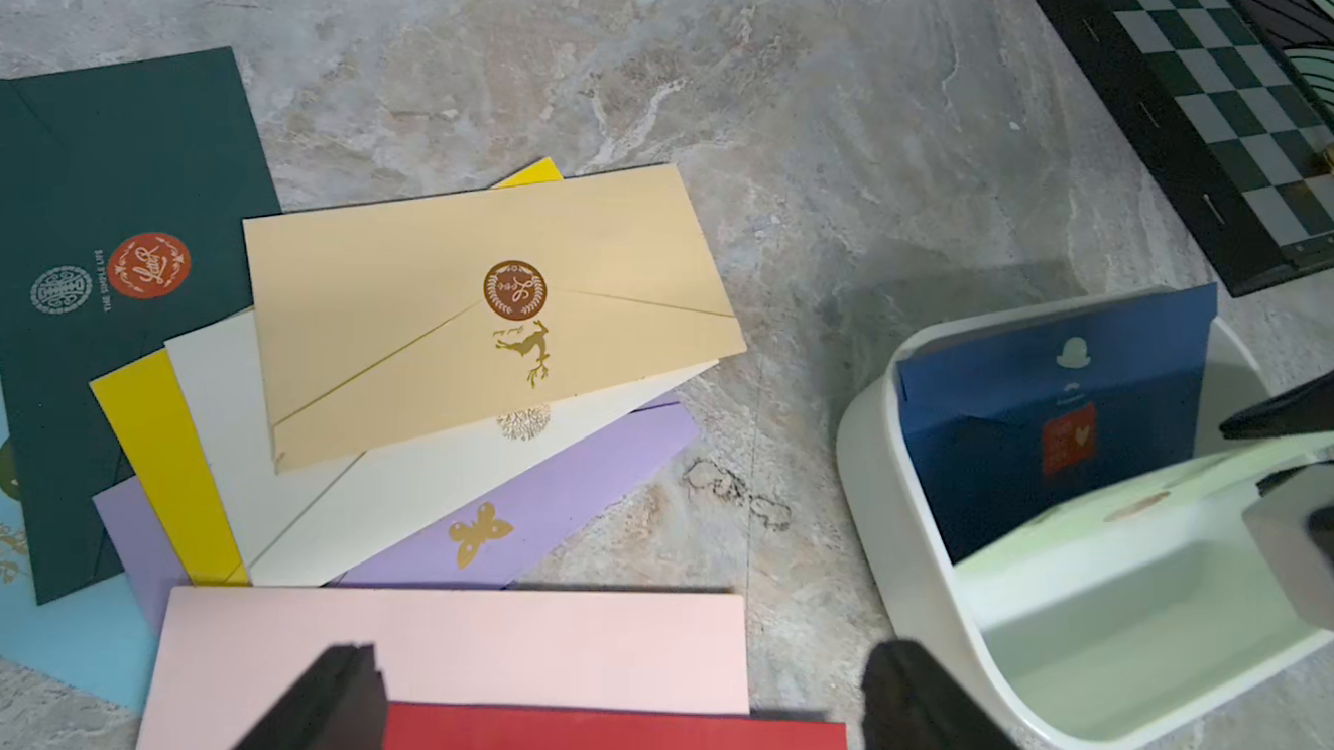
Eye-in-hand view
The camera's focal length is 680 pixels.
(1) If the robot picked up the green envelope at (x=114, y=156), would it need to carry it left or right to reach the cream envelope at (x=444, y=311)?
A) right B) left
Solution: A)
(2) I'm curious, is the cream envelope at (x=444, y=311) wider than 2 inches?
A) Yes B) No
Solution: A)
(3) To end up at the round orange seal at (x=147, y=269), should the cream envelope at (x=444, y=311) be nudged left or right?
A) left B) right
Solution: A)
